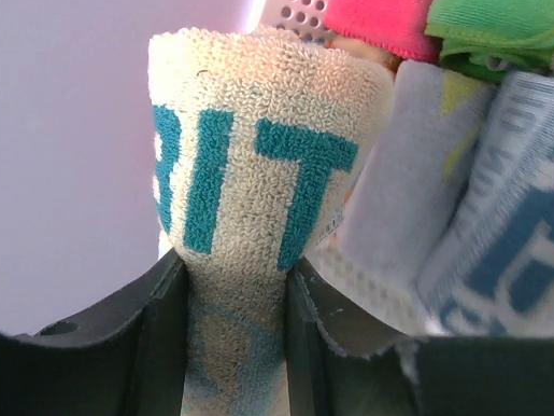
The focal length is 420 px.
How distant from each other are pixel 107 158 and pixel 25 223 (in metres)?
0.059

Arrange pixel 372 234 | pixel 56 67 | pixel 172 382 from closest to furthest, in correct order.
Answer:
pixel 172 382, pixel 56 67, pixel 372 234

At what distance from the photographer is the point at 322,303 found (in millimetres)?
93

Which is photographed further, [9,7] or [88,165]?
[88,165]

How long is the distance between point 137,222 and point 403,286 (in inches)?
7.04

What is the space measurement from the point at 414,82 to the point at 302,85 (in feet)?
0.497

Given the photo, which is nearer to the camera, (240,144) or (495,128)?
(240,144)

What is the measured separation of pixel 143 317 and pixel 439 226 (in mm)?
194

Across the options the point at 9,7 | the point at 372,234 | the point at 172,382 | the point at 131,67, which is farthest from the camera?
the point at 372,234

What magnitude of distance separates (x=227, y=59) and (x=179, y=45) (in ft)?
0.042

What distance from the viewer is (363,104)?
4.51 inches

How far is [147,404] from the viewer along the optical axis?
8.3 cm

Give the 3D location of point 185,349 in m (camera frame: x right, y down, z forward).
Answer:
(-0.027, 0.042, 0.124)

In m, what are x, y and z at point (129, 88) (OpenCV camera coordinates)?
(-0.084, -0.068, 0.236)

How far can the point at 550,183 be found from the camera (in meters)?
0.186

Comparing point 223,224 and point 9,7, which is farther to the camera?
point 9,7

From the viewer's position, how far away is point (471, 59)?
0.221 metres

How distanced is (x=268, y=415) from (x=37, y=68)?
0.614ft

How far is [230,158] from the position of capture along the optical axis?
0.110 meters

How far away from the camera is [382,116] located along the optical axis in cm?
12.2

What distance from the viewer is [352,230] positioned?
27.3cm

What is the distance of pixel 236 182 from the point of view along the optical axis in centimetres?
11.3

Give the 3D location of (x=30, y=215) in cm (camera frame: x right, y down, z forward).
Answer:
(-14.1, 0.4, 23.3)
